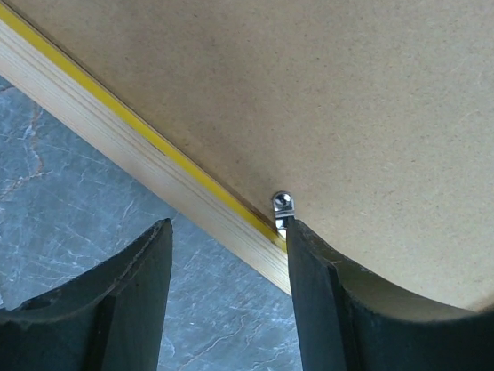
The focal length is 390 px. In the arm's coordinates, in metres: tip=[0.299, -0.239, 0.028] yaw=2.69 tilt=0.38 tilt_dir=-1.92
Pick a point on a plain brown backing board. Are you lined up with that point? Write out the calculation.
Plain brown backing board: at (386, 90)
Where the gripper would land: (230, 210)
Offset right in the picture ≈ 0.056 m
Offset up in the picture ≈ 0.050 m
Picture right, in the arm's axes = (cos(yaw), sin(yaw)) = (cos(2.69), sin(2.69)) = (-0.900, 0.436)
Picture up, in the arm's axes = (-sin(yaw), cos(yaw)) = (-0.436, -0.900)
Move = offset right × picture right + offset up × picture up = 0.056 × (-0.900, 0.436) + 0.050 × (-0.436, -0.900) = (-0.072, -0.021) m
Goal = tip + move = (0.299, -0.239) + (-0.072, -0.021) = (0.227, -0.260) m
Length of the move = √((-0.072)² + (-0.021)²) = 0.075 m
Lined up (within 0.02 m)? 0.075 ≥ 0.02, so no
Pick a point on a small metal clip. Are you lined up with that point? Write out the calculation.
Small metal clip: at (282, 198)
Where the gripper would land: (230, 210)
Offset right in the picture ≈ 0.022 m
Offset up in the picture ≈ 0.004 m
Picture right, in the arm's axes = (cos(yaw), sin(yaw)) = (cos(2.69), sin(2.69)) = (-0.900, 0.436)
Picture up, in the arm's axes = (-sin(yaw), cos(yaw)) = (-0.436, -0.900)
Move = offset right × picture right + offset up × picture up = 0.022 × (-0.900, 0.436) + 0.004 × (-0.436, -0.900) = (-0.022, 0.006) m
Goal = tip + move = (0.299, -0.239) + (-0.022, 0.006) = (0.277, -0.233) m
Length of the move = √((-0.022)² + 0.006²) = 0.023 m
Lined up (within 0.02 m)? 0.023 ≥ 0.02, so no
